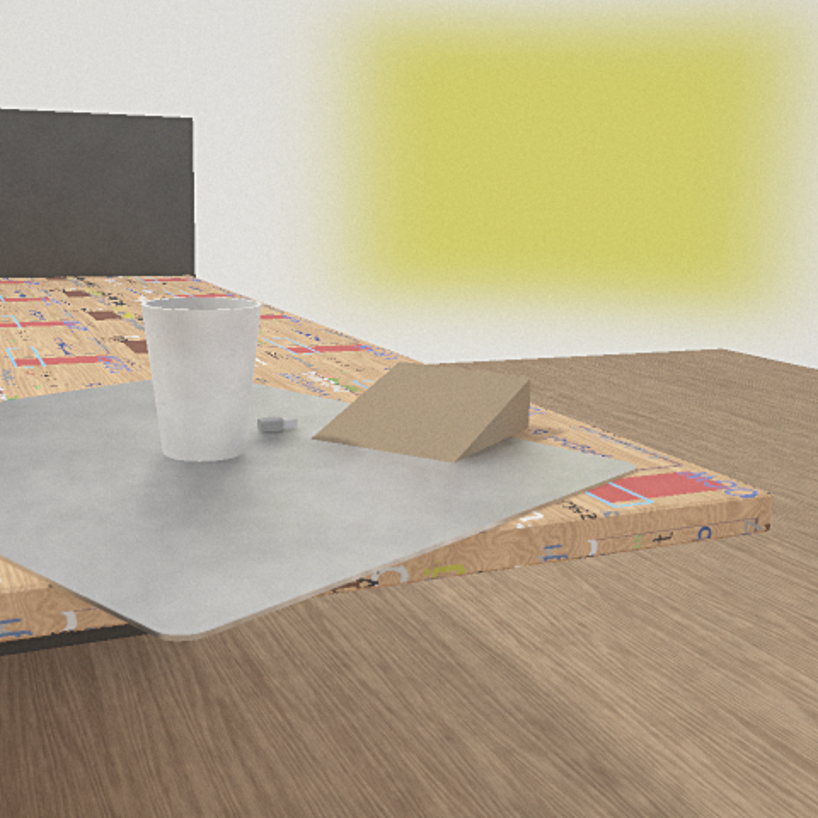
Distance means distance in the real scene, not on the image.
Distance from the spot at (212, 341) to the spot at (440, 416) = 7.6 in
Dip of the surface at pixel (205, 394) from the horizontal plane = 83°
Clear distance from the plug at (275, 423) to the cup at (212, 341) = 1.4 in
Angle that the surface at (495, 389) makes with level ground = 17°
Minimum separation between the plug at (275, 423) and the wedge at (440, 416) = 0.9 in
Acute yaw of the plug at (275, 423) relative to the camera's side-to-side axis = 25°
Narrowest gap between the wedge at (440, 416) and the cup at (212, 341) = 2.2 in
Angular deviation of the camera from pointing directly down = 78°
